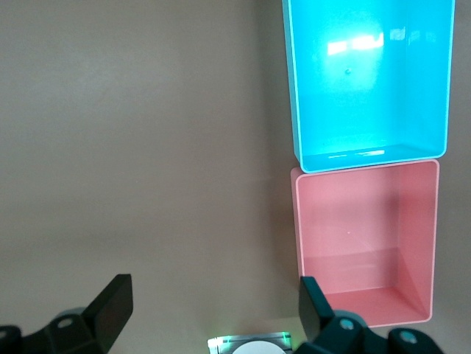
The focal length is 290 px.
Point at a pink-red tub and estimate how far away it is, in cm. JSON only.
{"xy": [365, 220], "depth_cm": 59.9}
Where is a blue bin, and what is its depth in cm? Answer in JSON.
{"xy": [370, 60], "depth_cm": 52.6}
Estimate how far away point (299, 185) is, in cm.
57.8
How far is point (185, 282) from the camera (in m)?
0.623
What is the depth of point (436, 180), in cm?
48.8
